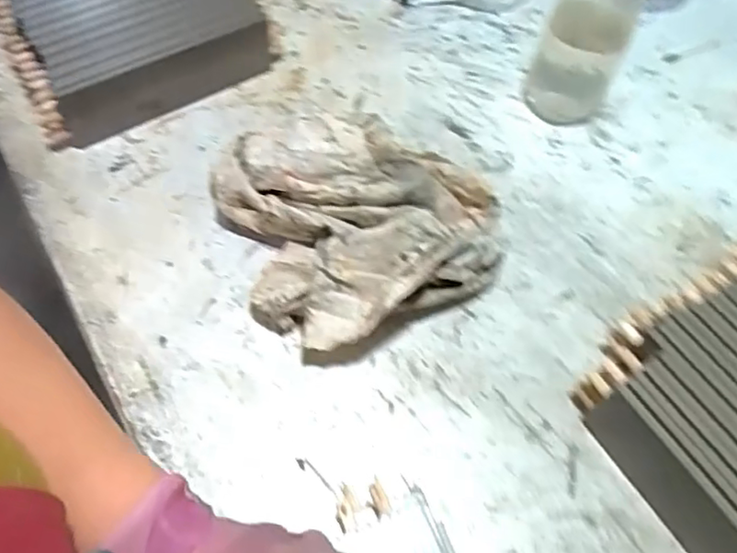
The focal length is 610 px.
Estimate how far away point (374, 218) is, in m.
0.438
